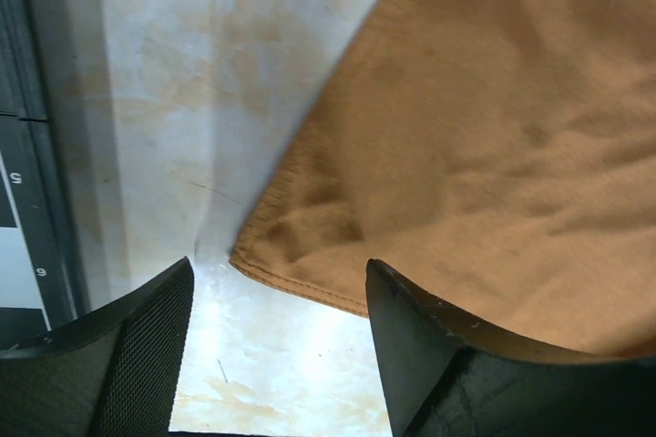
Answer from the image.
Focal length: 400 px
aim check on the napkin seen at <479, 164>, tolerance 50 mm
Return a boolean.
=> false
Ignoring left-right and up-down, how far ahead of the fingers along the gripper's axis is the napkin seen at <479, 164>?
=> 2.3 cm
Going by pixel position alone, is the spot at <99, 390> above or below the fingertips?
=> below
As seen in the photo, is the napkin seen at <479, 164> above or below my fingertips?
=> above
